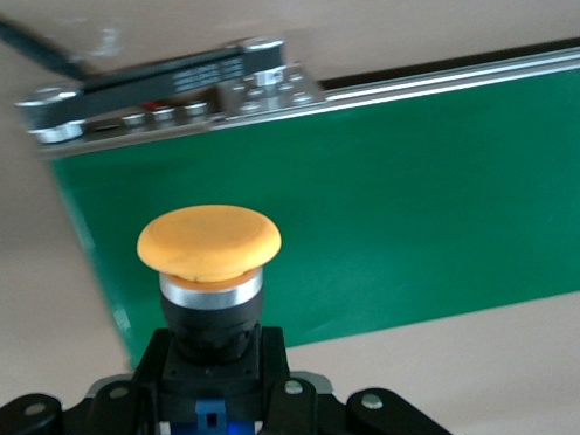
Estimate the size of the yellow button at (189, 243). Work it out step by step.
Real size: about 4.0 cm
Opposite edges: (138, 243), (280, 243)
Size in the image = 280 - 138 = 142 px
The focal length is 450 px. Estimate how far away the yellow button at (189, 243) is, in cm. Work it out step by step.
Depth = focal length * real size / size in the image = 450 * 4.0 / 142 = 12.7 cm
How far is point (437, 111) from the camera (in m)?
0.213
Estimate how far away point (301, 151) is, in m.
0.214
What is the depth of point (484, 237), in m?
0.251
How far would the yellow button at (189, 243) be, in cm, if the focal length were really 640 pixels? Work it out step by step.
Depth = focal length * real size / size in the image = 640 * 4.0 / 142 = 18.0 cm
